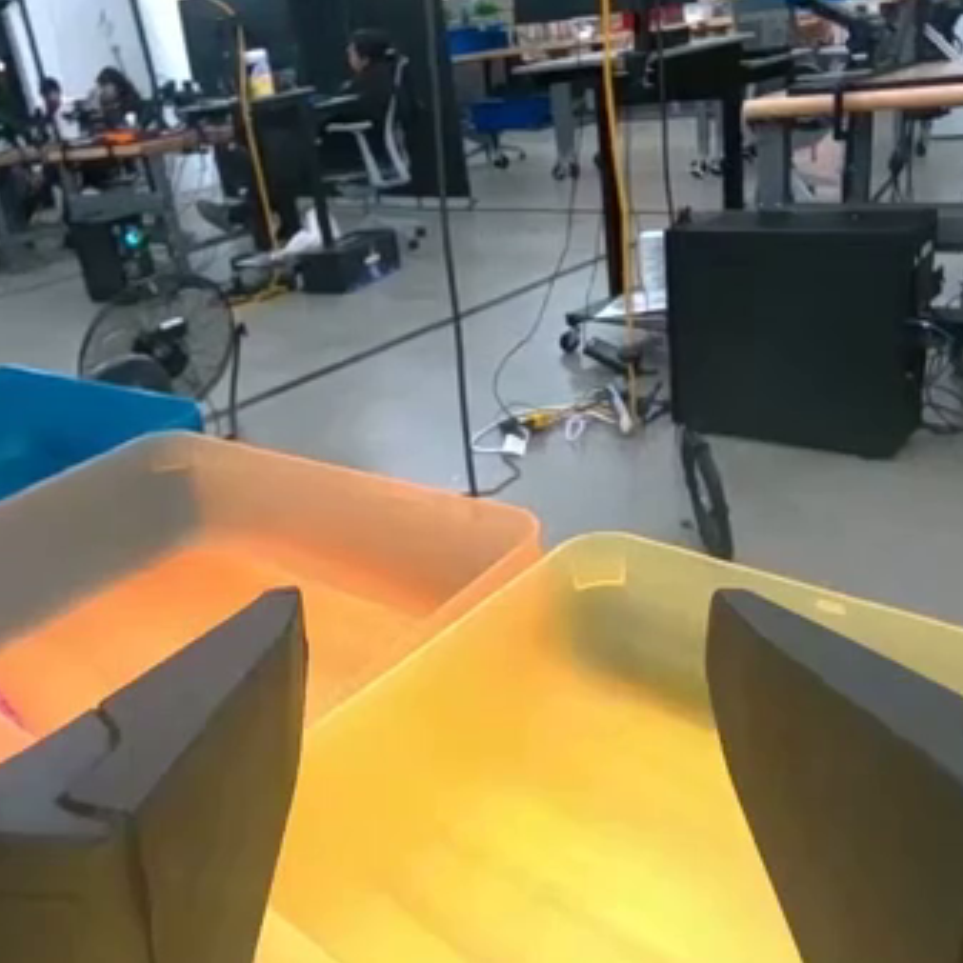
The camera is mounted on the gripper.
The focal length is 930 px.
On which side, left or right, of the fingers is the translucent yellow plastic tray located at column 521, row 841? right
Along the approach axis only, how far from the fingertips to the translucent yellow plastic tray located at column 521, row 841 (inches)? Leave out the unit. 5.5
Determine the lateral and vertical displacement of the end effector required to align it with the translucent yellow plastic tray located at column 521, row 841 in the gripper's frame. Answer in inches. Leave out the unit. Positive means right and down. 0.8, 6.3
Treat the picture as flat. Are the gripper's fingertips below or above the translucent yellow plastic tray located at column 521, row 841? above
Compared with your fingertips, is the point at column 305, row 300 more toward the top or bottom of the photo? top
